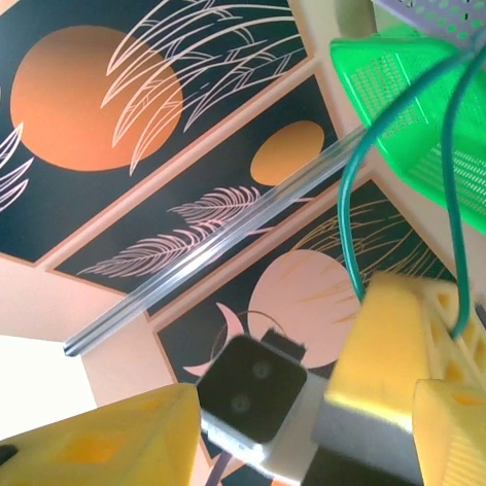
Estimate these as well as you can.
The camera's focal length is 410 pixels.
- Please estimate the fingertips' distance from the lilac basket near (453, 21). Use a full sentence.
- The Euclidean distance from the gripper fingertips to the lilac basket near (453, 21) is 39.6 cm.
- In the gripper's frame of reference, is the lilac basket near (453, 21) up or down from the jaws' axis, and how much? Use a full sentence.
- The up/down offset of the lilac basket near (453, 21) from the tool axis, in gripper coordinates, is 9.7 cm up.
